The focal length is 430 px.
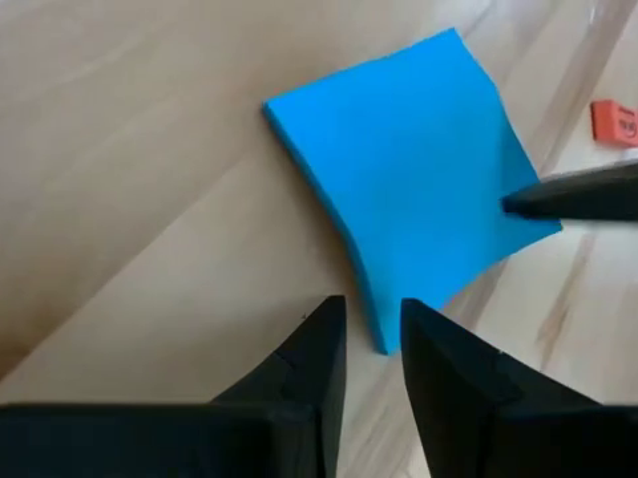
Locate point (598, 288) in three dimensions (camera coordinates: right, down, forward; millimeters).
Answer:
(134, 24, 200)

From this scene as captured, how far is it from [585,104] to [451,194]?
129mm

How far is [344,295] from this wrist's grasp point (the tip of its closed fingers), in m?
0.009

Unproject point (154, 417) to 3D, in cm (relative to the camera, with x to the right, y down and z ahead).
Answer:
(-1.3, 1.4, 3.4)

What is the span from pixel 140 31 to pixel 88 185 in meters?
0.035

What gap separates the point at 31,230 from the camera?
7.6 centimetres

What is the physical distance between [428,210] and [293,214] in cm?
4.3

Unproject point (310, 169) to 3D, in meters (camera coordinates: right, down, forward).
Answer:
(-0.002, -0.017, 0.106)

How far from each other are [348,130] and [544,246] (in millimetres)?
109

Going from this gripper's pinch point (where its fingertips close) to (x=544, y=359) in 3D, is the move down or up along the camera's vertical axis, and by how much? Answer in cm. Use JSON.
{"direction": "down", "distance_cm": 2.9}

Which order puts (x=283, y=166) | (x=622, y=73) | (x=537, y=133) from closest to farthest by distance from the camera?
(x=283, y=166) → (x=537, y=133) → (x=622, y=73)

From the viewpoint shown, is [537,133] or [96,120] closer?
[96,120]

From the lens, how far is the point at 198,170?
9.4 cm

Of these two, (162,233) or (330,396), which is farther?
(162,233)

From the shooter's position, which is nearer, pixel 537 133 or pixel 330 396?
pixel 330 396

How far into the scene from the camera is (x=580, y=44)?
0.679ft

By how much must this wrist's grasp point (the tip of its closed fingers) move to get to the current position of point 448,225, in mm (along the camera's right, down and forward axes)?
(26, -24, 19)

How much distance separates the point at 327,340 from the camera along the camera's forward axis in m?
0.078

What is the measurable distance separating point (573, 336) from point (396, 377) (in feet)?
0.355

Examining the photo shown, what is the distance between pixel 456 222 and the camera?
129mm

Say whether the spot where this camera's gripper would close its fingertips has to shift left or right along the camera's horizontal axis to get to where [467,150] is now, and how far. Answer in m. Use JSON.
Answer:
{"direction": "right", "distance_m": 0.034}

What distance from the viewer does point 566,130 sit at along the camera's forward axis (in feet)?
0.629

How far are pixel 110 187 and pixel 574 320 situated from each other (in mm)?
189

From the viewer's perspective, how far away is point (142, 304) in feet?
0.279

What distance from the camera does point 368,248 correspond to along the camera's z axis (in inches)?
4.45

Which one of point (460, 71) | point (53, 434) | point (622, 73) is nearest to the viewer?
point (53, 434)

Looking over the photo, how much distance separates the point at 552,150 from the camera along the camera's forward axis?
0.183 metres
